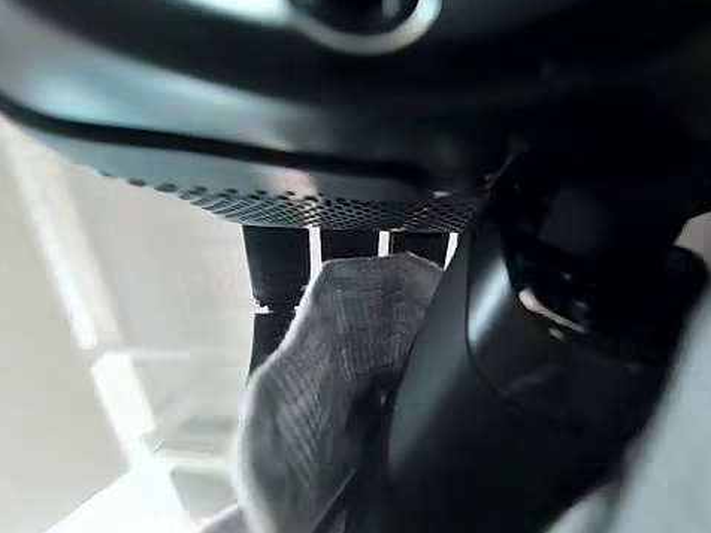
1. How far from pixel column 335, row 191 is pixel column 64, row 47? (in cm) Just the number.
3.6
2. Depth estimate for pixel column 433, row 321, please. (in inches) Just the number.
2.7
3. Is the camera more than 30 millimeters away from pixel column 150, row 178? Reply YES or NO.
YES
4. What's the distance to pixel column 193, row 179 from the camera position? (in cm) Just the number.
7.3
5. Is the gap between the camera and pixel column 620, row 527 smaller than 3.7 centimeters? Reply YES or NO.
NO
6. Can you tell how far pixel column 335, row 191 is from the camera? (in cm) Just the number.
7.3
